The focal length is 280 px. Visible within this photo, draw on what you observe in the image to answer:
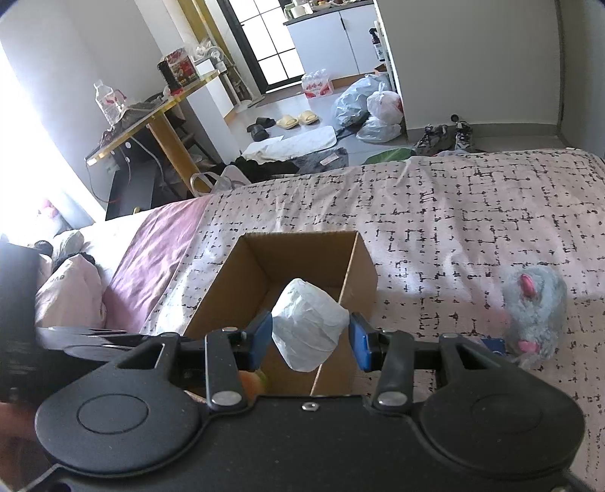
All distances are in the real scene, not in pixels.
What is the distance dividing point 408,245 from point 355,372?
0.623ft

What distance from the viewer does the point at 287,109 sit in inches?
87.62

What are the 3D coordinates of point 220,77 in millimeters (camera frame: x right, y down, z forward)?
(-937, -1810, 2438)

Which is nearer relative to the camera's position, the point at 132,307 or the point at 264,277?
the point at 264,277

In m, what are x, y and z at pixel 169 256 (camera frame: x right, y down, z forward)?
(-0.307, 0.014, 0.564)

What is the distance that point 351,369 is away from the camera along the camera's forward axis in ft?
0.790

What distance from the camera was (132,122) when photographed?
66.0cm

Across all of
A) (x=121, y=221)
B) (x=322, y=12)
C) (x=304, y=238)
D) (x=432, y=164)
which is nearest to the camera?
(x=304, y=238)

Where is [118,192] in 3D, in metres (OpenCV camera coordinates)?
(-0.967, -0.293, 1.158)

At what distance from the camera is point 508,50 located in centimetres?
80.1

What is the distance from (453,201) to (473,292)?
15.9 centimetres

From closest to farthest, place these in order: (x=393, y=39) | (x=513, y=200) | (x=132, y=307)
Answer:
(x=513, y=200), (x=132, y=307), (x=393, y=39)

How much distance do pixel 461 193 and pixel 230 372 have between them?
0.434 meters

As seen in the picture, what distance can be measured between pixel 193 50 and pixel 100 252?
8.453ft

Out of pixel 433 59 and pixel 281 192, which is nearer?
pixel 281 192

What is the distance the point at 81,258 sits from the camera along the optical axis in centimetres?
53.7

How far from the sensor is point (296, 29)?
1.874 meters

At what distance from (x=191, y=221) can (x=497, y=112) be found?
4.766ft

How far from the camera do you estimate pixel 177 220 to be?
64.0 cm

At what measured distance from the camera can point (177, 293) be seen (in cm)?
46.9

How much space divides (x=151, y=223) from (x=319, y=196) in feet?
1.600

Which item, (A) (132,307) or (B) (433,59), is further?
(B) (433,59)

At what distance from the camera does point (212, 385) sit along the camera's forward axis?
0.061m
